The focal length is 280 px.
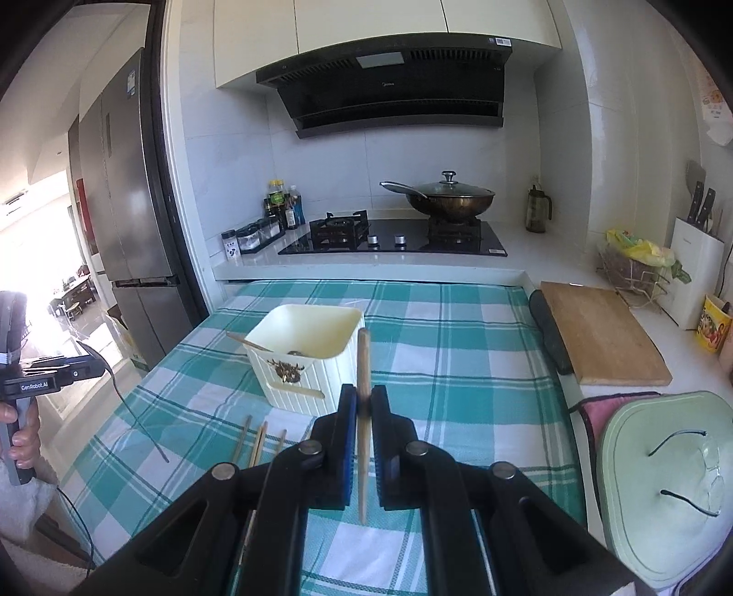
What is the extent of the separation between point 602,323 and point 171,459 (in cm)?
79.9

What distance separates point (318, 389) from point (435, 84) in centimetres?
108.2

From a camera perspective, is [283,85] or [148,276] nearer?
[283,85]

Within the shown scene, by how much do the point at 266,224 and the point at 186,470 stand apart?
99.7 centimetres

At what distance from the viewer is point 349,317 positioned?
1.451 ft

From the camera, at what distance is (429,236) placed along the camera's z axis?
90.7cm

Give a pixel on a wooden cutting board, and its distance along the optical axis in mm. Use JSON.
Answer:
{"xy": [596, 330], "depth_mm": 373}

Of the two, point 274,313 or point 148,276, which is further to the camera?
point 148,276

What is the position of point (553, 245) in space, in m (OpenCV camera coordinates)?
(0.681, -0.256, 0.808)

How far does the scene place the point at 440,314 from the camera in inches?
24.51

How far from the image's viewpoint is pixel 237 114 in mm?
888

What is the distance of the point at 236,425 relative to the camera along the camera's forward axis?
1.328ft

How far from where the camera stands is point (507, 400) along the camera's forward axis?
38.6 centimetres

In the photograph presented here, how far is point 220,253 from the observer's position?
96.9 centimetres

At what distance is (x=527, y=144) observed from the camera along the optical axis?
88.8cm

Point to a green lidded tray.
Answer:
[664,486]

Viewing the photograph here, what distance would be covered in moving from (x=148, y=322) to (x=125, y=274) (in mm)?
293

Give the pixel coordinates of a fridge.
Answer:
[123, 192]

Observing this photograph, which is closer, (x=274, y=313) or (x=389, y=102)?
(x=274, y=313)

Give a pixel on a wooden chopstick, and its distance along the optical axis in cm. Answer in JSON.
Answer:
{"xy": [363, 366], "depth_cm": 13.1}

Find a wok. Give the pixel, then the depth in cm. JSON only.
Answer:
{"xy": [442, 200], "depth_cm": 78.6}

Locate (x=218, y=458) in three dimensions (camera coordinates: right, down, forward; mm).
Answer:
(-218, 215, 348)
